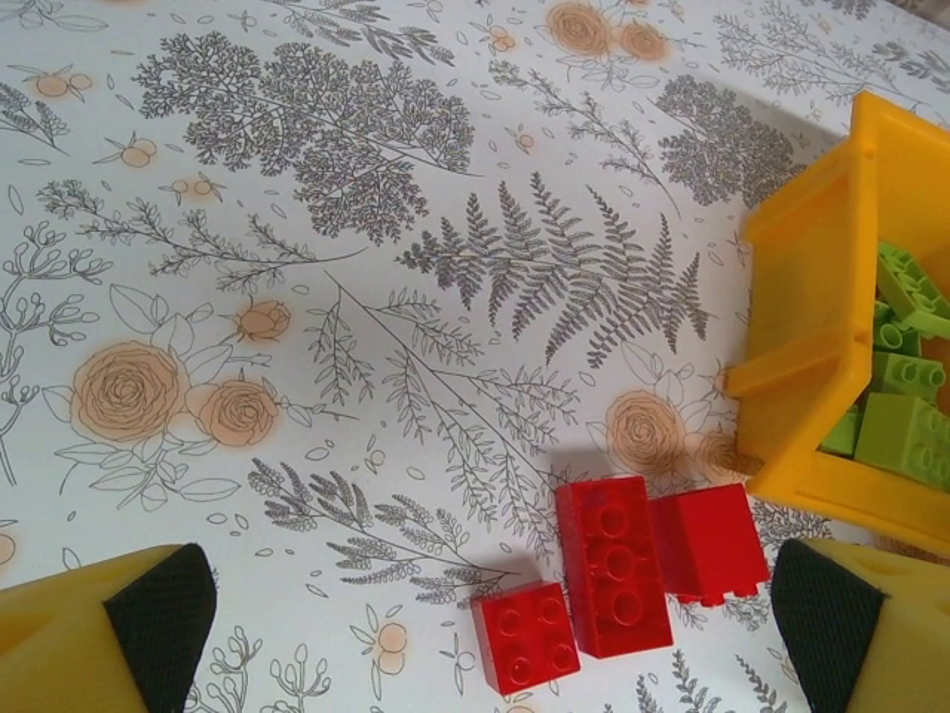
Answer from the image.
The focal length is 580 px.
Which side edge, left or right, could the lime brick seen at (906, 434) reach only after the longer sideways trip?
left

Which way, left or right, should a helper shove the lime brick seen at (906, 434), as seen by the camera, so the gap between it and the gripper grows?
right

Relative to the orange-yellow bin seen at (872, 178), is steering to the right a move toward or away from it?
toward

